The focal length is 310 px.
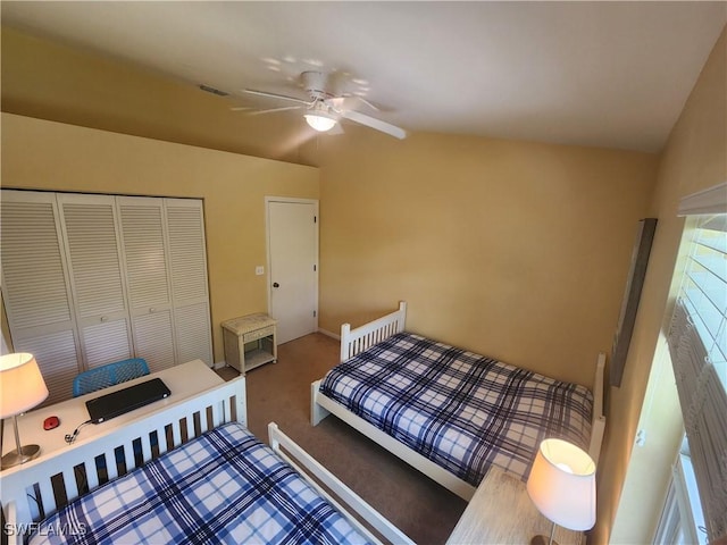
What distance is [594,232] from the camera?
2.51m

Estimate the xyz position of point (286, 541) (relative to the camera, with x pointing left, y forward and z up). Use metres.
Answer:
(0.32, 1.30, -1.13)

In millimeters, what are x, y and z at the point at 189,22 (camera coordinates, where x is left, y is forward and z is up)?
(840, 1497, 1207)

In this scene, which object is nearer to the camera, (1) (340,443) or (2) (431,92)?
(2) (431,92)

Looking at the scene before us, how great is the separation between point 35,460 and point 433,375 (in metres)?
2.46

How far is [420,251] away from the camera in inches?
136

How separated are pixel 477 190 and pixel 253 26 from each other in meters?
2.27

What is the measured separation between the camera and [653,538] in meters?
1.07

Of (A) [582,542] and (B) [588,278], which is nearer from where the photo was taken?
(A) [582,542]

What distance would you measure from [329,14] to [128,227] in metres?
2.57

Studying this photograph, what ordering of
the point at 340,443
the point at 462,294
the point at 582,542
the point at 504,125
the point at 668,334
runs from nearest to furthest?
the point at 668,334 → the point at 582,542 → the point at 504,125 → the point at 340,443 → the point at 462,294

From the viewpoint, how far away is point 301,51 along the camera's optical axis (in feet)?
5.11

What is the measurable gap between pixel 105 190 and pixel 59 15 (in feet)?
3.74

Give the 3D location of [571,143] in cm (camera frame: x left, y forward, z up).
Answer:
(-161, 239, 99)

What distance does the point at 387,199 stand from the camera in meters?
3.65

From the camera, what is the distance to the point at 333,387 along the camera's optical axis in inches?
102

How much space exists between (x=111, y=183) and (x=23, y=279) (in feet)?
3.06

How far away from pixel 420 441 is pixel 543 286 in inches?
68.0

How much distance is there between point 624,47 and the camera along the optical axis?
0.93 metres

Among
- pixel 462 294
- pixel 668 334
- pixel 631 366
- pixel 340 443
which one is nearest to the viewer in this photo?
pixel 668 334

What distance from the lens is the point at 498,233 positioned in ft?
9.64

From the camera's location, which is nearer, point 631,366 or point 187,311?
point 631,366

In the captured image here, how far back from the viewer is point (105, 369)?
218 centimetres
